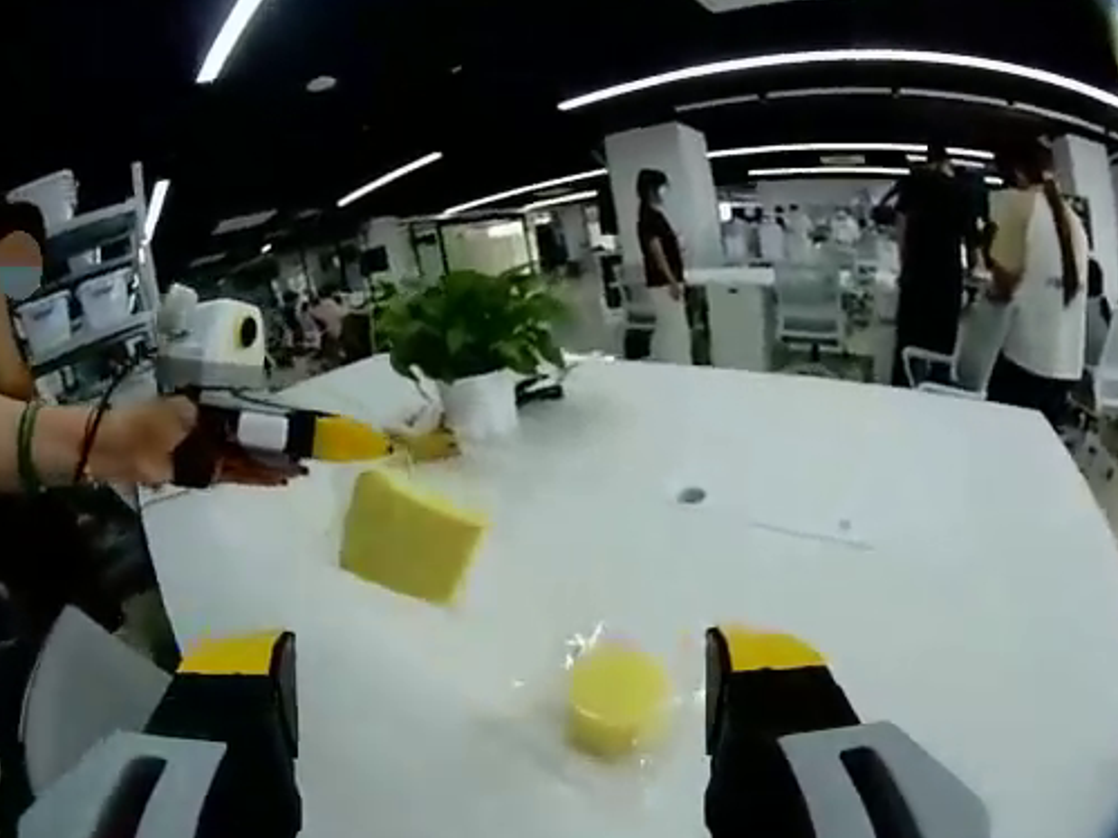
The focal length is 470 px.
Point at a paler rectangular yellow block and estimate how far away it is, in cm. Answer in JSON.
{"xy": [411, 543], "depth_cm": 30.0}
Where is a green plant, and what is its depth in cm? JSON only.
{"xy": [476, 323], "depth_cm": 81.5}
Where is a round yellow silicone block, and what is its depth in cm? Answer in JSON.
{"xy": [619, 688], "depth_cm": 30.3}
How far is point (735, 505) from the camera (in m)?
0.553
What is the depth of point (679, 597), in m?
0.428
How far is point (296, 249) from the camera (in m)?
5.435
